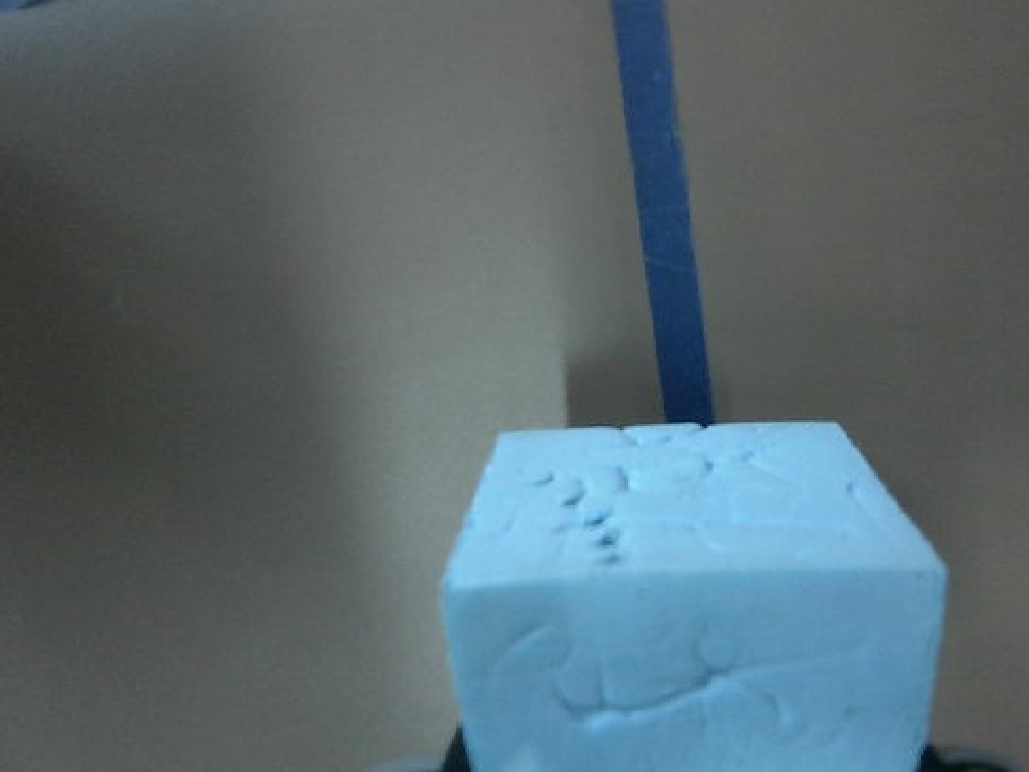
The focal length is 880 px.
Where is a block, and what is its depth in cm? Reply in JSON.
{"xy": [691, 612], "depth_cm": 10.6}
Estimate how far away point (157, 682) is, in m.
0.21
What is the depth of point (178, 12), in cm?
17.2
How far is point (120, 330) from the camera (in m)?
0.19
